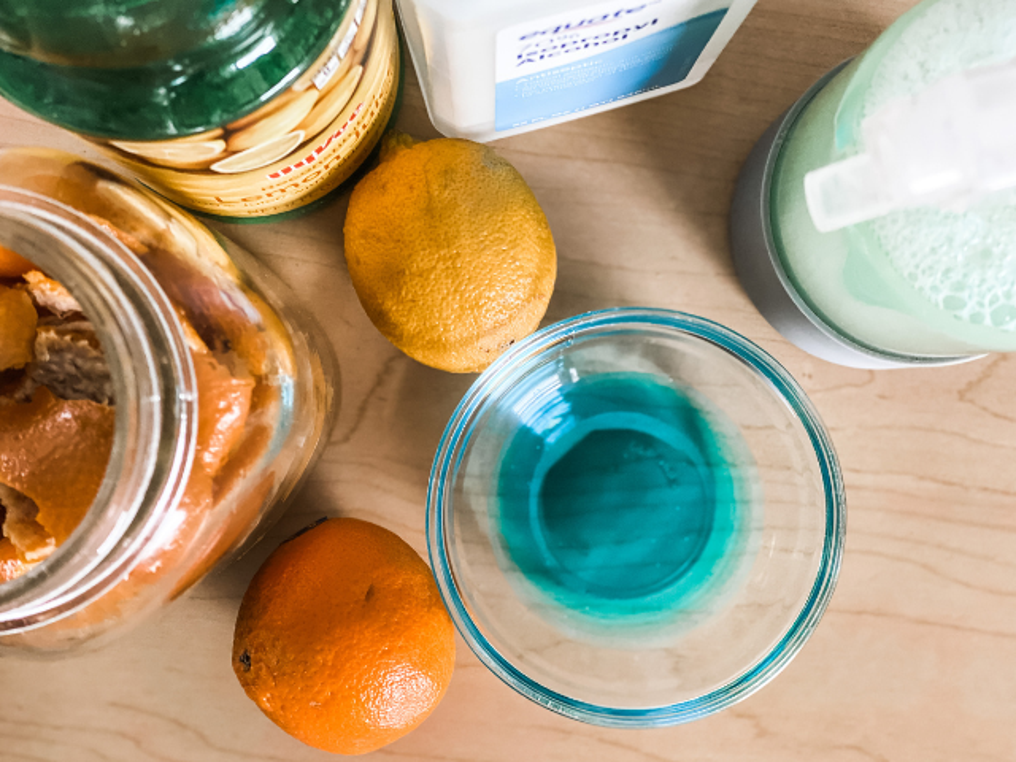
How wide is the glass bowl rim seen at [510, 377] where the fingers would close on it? I'd say 11.6 cm.
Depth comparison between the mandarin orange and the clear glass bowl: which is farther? The clear glass bowl is the more distant one.
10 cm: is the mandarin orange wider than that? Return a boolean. false
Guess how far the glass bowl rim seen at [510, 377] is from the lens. Looks like 28.0 cm.
